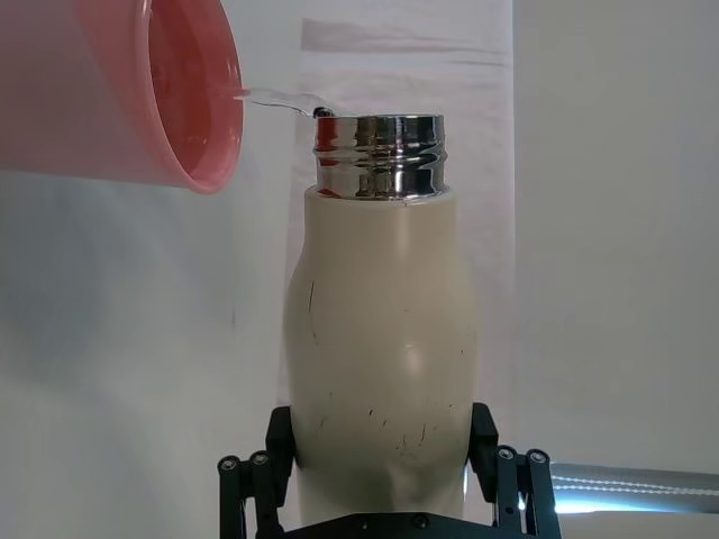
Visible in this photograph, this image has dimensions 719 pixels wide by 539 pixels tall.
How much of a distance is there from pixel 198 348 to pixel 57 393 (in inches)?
5.29

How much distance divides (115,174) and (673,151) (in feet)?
2.810

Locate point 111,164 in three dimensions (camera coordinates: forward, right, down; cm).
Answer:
(12.8, -7.3, -3.3)

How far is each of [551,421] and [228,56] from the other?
0.790 m

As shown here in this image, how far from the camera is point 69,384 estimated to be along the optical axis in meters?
0.193

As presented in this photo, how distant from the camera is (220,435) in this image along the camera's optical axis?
1.202ft

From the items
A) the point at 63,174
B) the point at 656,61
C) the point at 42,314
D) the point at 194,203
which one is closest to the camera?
the point at 63,174

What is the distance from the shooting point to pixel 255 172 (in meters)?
0.439

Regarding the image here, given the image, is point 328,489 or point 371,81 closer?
point 328,489

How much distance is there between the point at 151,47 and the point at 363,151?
91 millimetres

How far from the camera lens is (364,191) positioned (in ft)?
0.388

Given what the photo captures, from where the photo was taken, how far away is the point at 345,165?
11.9 centimetres

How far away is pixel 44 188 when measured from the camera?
0.177 metres

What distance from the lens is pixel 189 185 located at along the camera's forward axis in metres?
0.132

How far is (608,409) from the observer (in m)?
0.761

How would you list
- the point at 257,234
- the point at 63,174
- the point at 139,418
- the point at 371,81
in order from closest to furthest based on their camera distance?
the point at 63,174
the point at 139,418
the point at 257,234
the point at 371,81

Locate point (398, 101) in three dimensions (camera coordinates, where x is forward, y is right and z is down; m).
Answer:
(0.638, 0.050, -0.253)

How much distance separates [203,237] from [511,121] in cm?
48.9

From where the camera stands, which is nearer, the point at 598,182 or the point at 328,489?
the point at 328,489

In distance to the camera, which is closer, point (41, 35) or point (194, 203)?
point (41, 35)

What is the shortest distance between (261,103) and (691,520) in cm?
93.2

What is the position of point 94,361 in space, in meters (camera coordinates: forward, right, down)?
(0.210, -0.128, 0.040)

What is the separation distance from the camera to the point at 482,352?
583 mm
